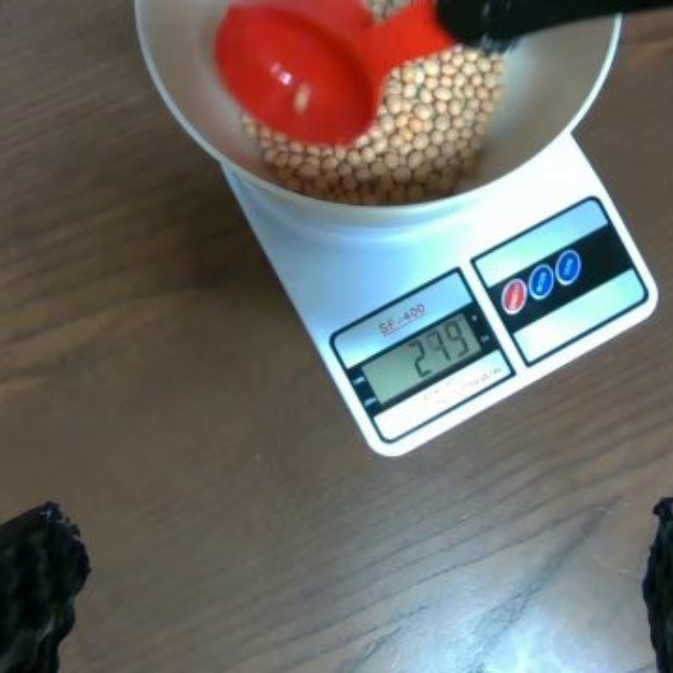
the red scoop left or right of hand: Left.
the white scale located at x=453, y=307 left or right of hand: Right.
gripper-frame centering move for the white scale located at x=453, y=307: Right by 3.7 cm and down by 3.6 cm.
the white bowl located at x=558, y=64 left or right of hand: Right.
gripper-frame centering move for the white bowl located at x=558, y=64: Right by 7.2 cm and up by 6.4 cm.
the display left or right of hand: Right.
